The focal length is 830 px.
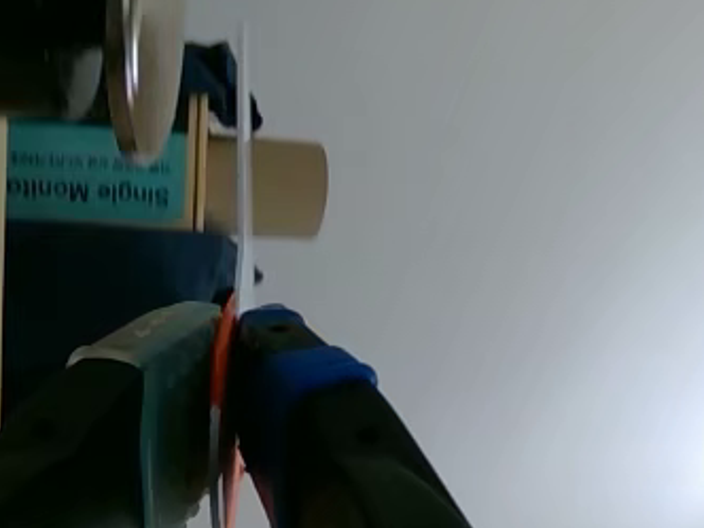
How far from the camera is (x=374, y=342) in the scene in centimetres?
146.1

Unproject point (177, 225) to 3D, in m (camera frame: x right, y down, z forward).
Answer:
(-0.127, -0.027, 0.598)

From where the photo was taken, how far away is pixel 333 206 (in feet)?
4.044

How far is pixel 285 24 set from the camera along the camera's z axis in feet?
3.364

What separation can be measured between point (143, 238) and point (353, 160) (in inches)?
24.72

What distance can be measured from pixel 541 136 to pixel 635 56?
0.501 ft

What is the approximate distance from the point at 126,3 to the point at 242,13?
3.054ft

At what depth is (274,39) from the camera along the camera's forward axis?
103.9 centimetres

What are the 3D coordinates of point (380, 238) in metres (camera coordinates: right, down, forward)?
(0.042, -0.038, 1.280)

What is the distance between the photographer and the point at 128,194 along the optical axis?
58.9 centimetres

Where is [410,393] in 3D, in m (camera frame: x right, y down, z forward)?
(0.109, 0.246, 1.573)

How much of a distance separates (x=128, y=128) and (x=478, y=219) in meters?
1.136

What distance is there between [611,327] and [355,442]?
141.3 cm

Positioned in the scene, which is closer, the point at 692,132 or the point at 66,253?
the point at 66,253

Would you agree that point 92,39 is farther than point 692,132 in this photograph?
No

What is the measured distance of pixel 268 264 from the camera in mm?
1321

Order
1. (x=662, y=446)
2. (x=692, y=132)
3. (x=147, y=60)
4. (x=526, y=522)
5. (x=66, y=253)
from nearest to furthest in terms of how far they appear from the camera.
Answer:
(x=147, y=60)
(x=66, y=253)
(x=692, y=132)
(x=662, y=446)
(x=526, y=522)

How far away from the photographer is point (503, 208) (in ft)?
4.058

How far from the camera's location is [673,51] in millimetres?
1066

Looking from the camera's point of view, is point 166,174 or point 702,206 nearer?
point 166,174

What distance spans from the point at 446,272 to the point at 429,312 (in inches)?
3.94

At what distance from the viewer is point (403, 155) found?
45.97 inches

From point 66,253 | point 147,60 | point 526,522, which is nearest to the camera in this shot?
point 147,60
